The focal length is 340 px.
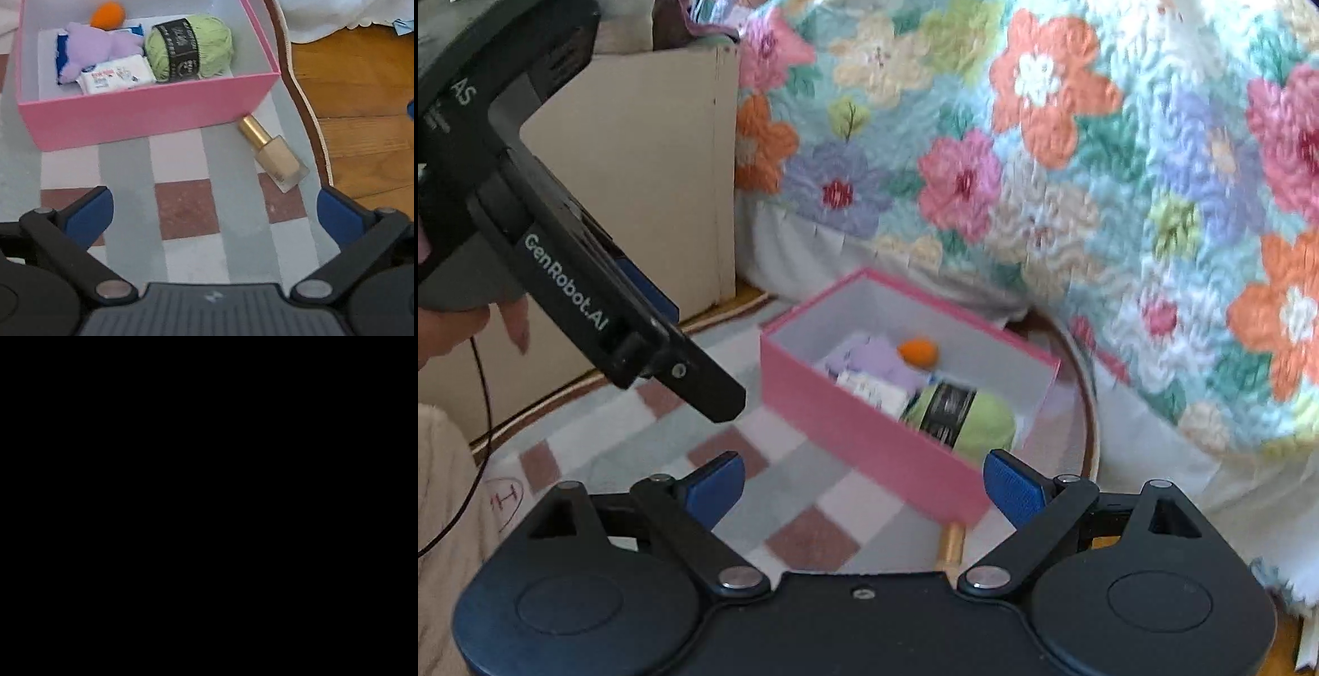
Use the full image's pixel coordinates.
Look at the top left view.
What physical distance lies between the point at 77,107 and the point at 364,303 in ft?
0.997

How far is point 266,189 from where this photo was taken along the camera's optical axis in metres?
0.424

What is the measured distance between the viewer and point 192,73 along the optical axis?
42.5 centimetres

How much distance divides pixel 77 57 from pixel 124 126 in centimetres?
10.7

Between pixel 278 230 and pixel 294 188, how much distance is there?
0.208 feet

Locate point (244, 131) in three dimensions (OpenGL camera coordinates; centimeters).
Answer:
(4.8, 4.7, -43.4)

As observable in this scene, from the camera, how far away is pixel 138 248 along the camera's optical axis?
1.181ft

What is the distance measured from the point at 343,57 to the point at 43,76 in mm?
503

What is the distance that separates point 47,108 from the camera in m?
0.292

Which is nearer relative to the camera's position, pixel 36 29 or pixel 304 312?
pixel 304 312

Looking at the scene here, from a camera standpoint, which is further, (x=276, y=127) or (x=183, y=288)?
(x=276, y=127)

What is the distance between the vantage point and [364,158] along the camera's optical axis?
0.488 m

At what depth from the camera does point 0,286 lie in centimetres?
6.0

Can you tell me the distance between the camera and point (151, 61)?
40.2 centimetres

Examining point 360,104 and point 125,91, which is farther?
point 360,104

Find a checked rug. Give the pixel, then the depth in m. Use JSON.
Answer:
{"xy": [191, 209], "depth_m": 0.391}

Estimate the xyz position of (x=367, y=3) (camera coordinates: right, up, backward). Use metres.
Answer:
(0.267, 0.262, -0.470)

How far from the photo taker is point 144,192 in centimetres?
38.5

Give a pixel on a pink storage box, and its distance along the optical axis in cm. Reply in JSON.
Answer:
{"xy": [145, 113], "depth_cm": 35.3}

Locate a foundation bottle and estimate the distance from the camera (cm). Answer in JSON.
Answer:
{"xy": [270, 151], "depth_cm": 41.1}
